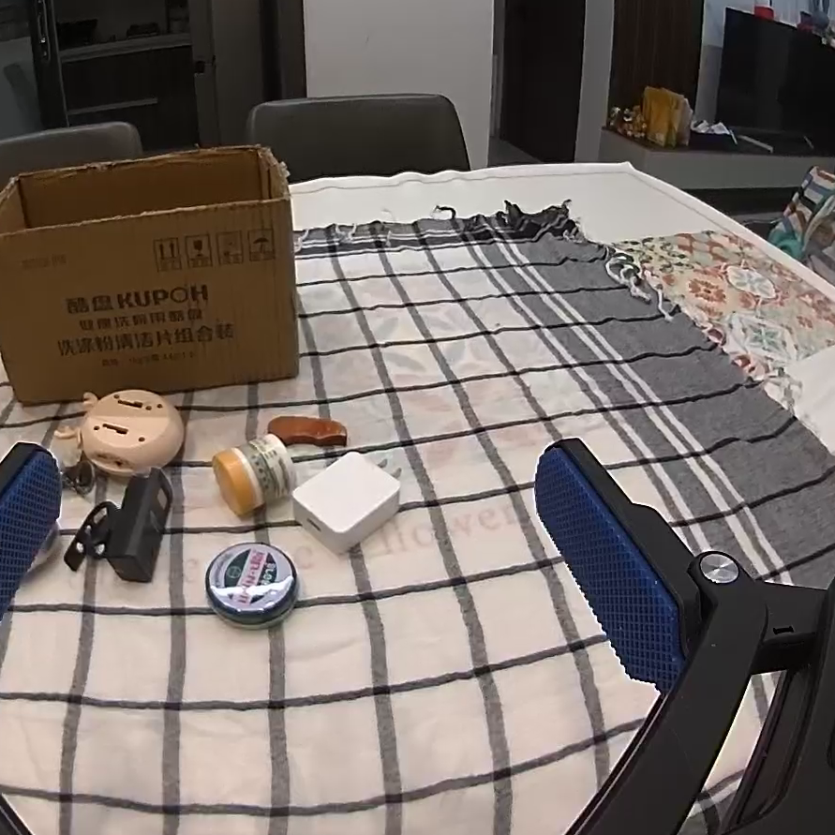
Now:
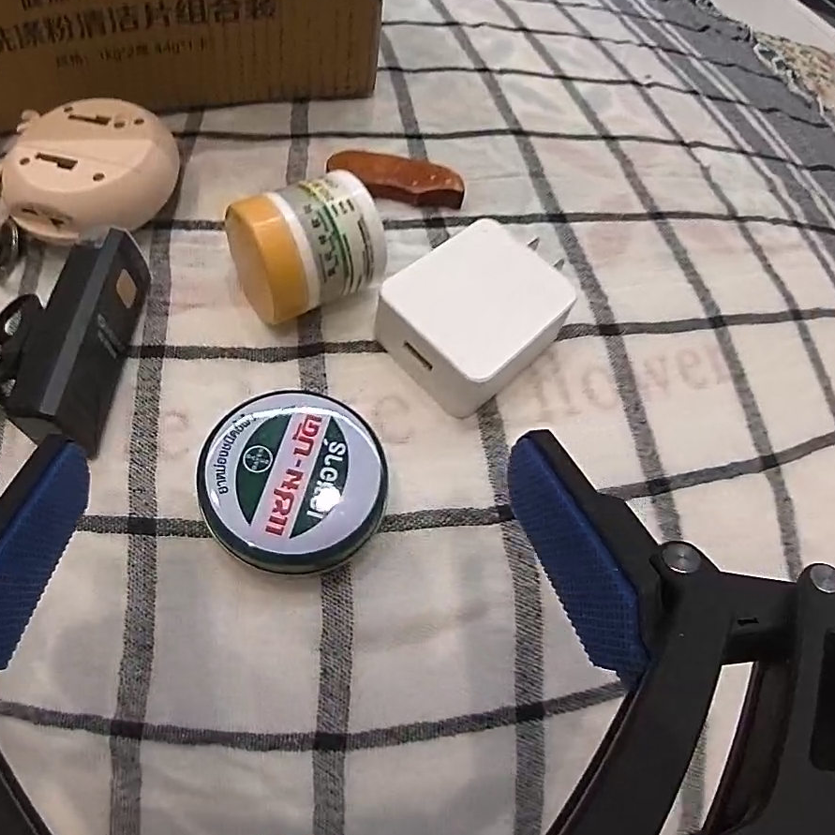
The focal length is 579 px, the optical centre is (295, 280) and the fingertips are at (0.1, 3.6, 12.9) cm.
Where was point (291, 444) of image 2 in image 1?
[249, 565]
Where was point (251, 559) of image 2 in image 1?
[233, 621]
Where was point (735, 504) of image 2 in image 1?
[515, 588]
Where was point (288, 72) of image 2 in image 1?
[243, 367]
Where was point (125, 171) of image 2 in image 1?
[155, 437]
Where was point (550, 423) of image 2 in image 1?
[391, 554]
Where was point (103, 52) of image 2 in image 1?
[131, 359]
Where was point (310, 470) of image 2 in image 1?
[258, 576]
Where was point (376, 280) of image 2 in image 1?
[290, 490]
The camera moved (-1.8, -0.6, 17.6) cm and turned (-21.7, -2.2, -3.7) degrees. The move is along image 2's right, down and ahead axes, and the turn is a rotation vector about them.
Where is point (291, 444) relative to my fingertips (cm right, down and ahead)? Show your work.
Same point in image 1: (249, 565)
Lens distortion: too large to triangulate
Estimated depth ≈ 14.3 cm
Right of the camera = (x - centre x) · depth / focal length = (291 - 295) · 14.3 / 579 = -0.1 cm
Down from the camera = (y - centre y) · depth / focal length = (444 - 280) · 14.3 / 579 = 4.1 cm
From the fingertips = (right, down, depth) - fingertips = (-0.1, 4.1, 14.3) - (0.1, 3.6, 12.9) = (-0.2, 0.5, 1.4) cm
Between the fingers? maybe
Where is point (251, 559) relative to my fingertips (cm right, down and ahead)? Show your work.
Same point in image 1: (233, 621)
Lens distortion: too large to triangulate
Estimated depth ≈ 12.8 cm
Right of the camera ≈ -1.1 cm
Down from the camera ≈ 6.7 cm
From the fingertips = (right, down, depth) - fingertips = (-1.1, 6.7, 12.8) - (0.1, 3.6, 12.9) = (-1.2, 3.1, -0.1) cm
Between the fingers? no
